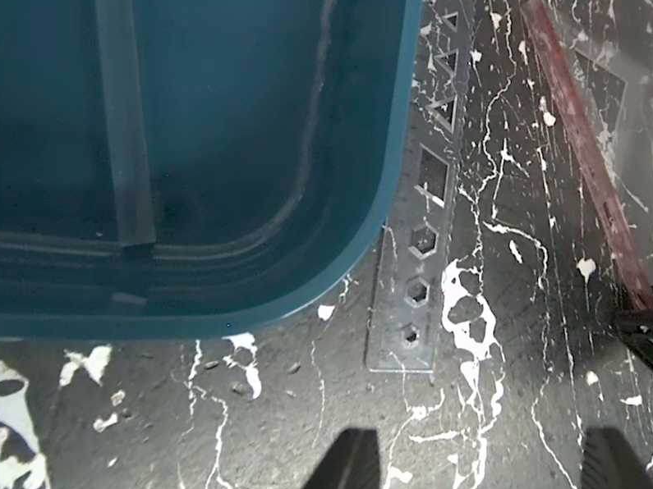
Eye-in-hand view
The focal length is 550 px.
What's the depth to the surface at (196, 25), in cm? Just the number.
21.4

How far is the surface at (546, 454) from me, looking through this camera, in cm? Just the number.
25.8

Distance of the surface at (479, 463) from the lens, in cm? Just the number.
25.0

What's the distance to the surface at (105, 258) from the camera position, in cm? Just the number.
21.0

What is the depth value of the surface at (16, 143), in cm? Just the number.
20.6

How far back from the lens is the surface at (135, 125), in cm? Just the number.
21.2

